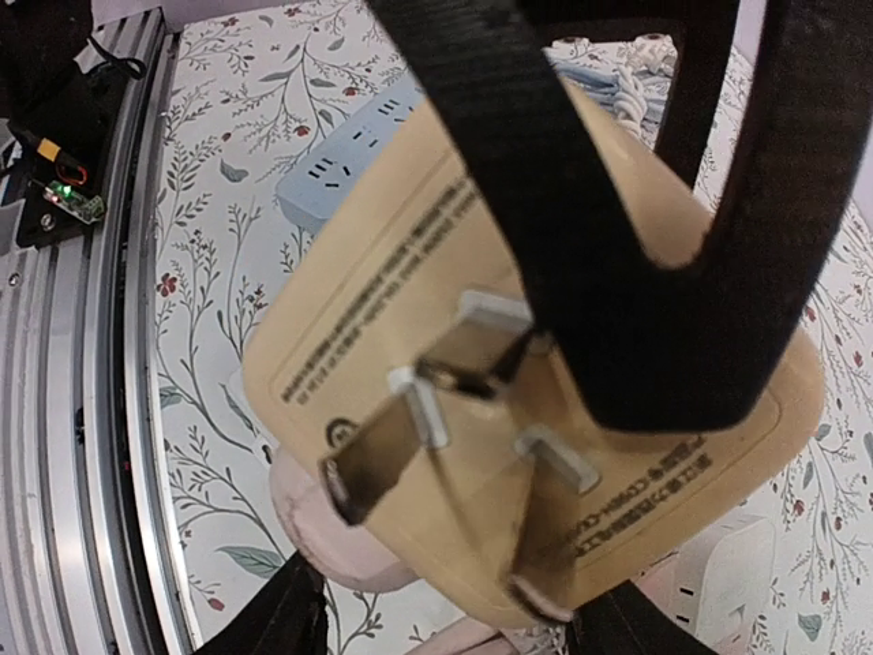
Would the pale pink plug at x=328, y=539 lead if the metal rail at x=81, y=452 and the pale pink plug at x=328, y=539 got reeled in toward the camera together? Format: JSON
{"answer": "yes"}
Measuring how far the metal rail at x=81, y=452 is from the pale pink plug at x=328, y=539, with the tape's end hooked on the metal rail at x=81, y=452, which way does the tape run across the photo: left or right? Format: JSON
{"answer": "right"}
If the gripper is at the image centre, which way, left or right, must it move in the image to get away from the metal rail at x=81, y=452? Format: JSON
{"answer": "right"}
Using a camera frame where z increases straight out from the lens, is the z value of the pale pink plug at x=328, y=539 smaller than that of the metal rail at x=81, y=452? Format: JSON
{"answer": "yes"}
